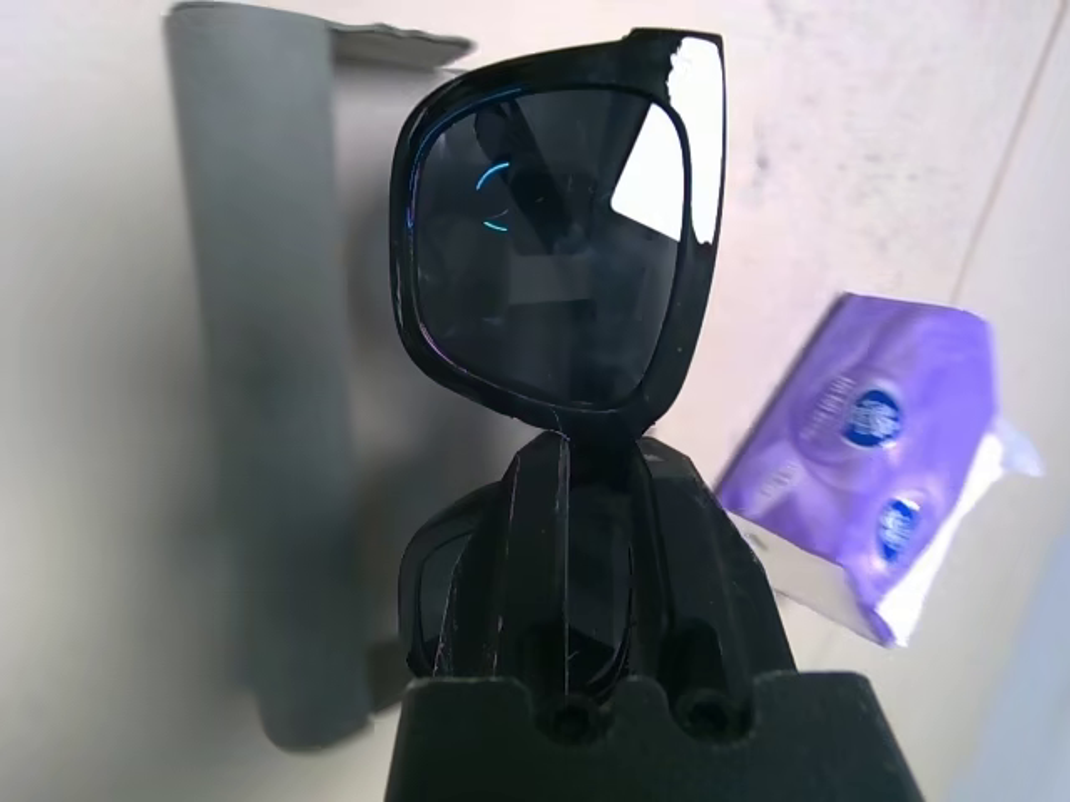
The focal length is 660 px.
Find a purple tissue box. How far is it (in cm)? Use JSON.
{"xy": [868, 460], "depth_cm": 24.3}
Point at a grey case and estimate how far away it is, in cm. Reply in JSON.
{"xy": [268, 385], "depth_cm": 12.2}
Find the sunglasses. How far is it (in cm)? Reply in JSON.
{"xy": [562, 234], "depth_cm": 10.8}
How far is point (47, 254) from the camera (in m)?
0.111
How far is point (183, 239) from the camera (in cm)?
12.3
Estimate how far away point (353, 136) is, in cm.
13.8
